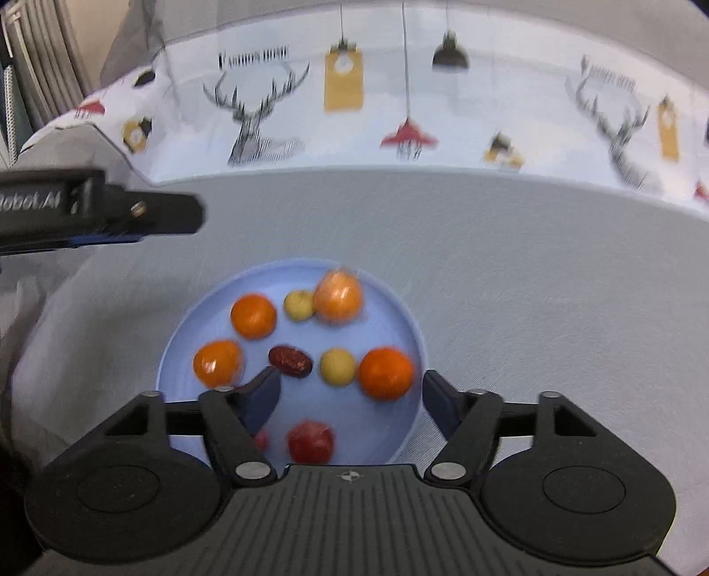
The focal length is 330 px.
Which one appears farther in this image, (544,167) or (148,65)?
(148,65)

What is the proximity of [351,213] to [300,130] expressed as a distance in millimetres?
211

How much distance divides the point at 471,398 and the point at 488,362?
16.0 centimetres

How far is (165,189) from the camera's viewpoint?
1.438 feet

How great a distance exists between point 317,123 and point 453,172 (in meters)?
0.221

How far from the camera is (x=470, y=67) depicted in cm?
39.3

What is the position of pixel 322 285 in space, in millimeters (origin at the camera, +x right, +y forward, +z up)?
(-22, 244, 8)

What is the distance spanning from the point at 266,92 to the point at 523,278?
478 millimetres

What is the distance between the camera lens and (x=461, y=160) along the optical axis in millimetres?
408

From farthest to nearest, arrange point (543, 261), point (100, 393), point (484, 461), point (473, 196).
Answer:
point (473, 196) > point (543, 261) > point (100, 393) > point (484, 461)

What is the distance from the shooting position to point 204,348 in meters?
0.224

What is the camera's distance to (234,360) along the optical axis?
0.224 m

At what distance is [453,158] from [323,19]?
315mm

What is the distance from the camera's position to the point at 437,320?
261 millimetres

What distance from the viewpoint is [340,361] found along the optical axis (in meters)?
0.221

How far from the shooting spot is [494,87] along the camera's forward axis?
399 mm

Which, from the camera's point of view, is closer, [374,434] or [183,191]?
[374,434]

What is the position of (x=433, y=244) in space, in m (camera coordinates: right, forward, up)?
(0.079, 0.315, 0.050)

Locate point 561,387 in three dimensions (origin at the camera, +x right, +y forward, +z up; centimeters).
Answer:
(16.1, 21.0, -7.0)

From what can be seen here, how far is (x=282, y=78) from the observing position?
1.471 feet

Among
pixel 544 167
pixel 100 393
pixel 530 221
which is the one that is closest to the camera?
pixel 100 393

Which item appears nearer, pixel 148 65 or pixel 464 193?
pixel 464 193

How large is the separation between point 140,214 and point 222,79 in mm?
502
